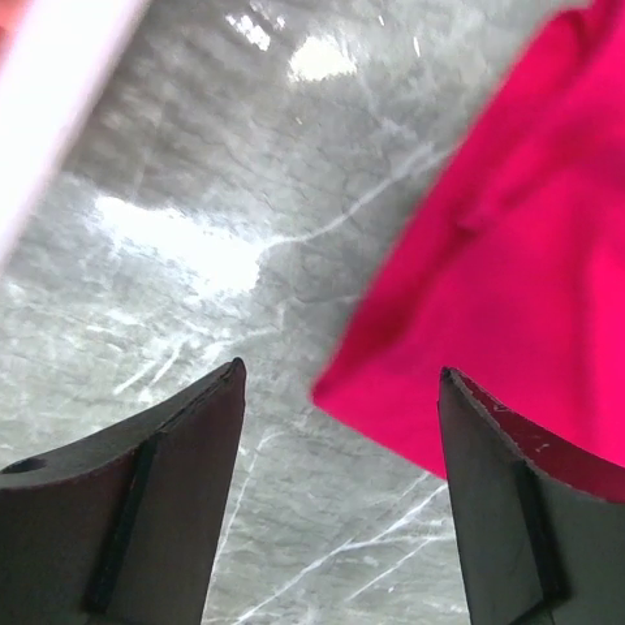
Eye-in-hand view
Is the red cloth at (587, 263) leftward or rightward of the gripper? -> right
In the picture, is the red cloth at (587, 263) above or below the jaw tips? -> above
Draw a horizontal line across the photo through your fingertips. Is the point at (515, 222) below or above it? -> above
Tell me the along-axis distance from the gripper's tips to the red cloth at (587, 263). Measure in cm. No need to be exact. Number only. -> 6
